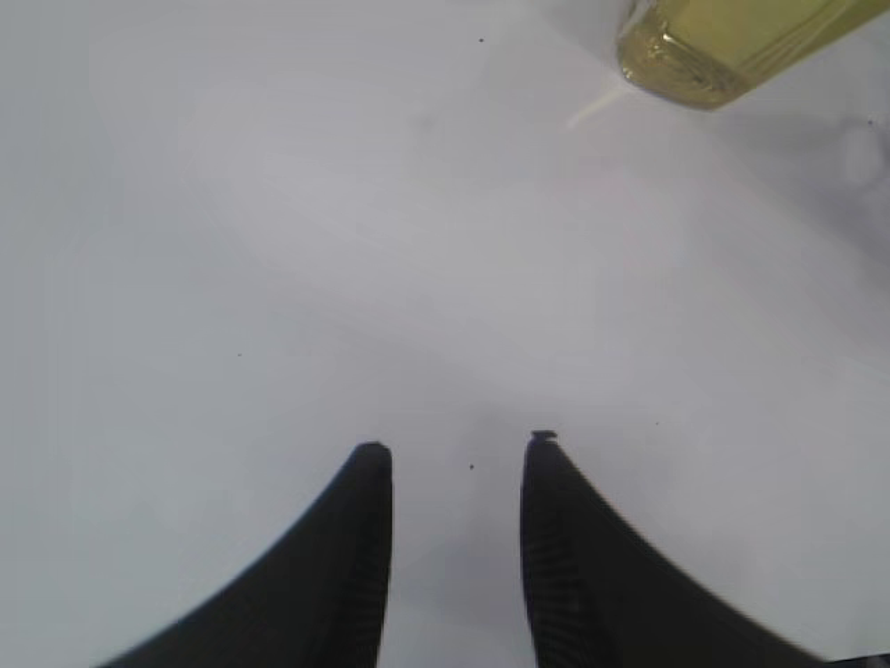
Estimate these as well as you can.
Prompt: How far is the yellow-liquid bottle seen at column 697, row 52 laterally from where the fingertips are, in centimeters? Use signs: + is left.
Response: -9.5

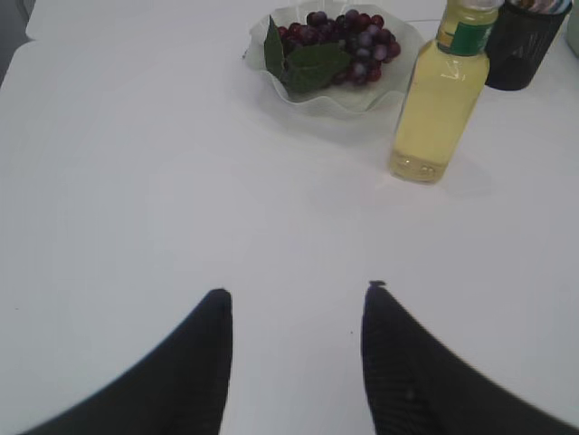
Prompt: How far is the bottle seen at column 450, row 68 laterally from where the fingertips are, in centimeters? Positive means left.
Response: -12.7

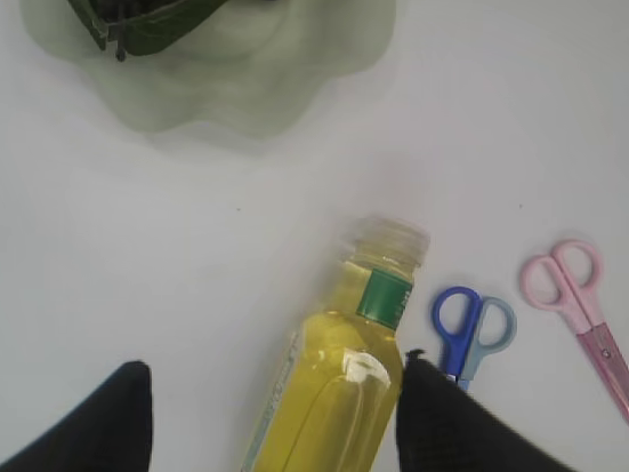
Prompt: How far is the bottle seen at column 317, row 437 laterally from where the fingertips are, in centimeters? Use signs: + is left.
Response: -2.5

